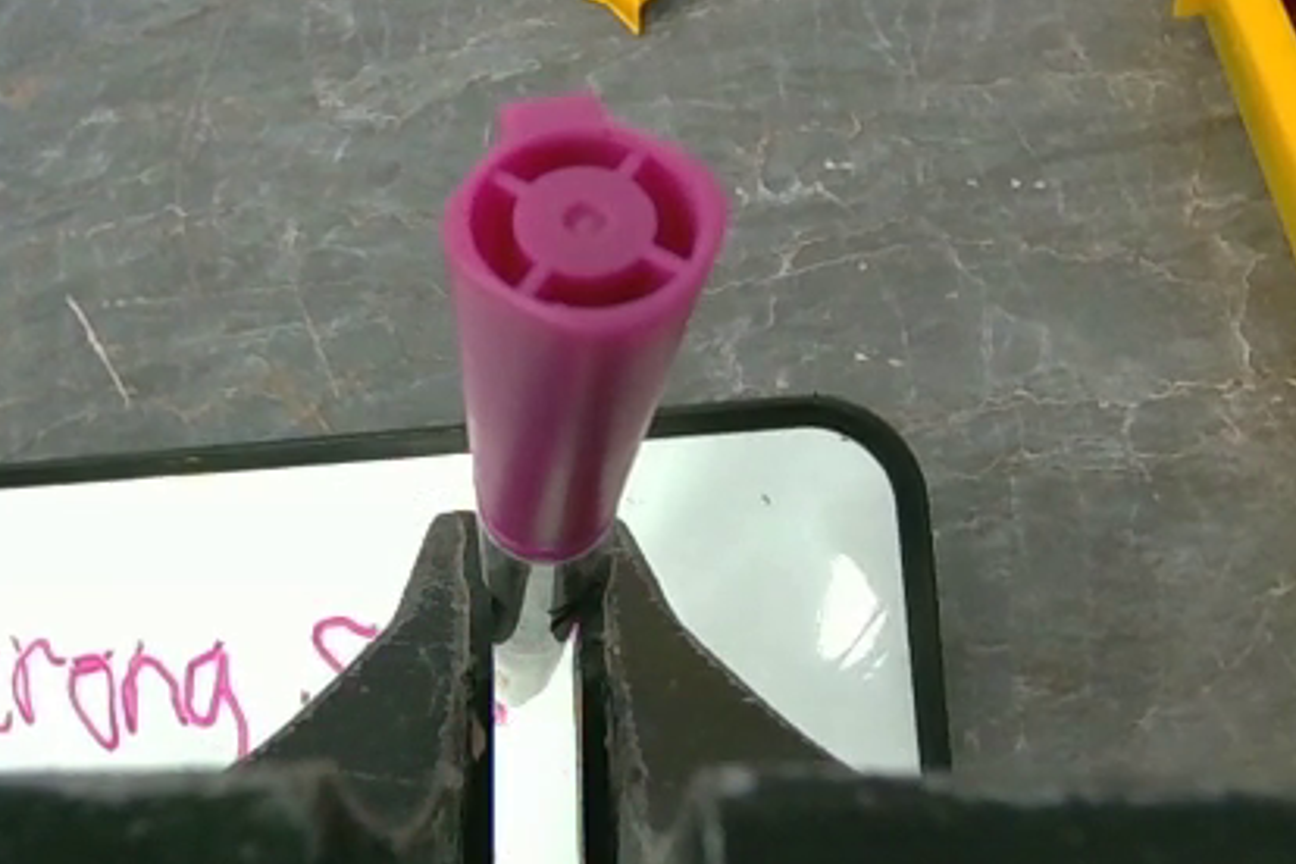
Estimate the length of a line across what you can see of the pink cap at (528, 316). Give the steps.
Real span: about 1.3 cm
Edge pixels: (452, 287), (668, 371)
Apparent span = sqrt((668 - 452)^2 + (371 - 287)^2) = 232 px
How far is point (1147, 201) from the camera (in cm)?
37.6
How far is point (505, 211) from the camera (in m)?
0.063
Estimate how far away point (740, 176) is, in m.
0.426
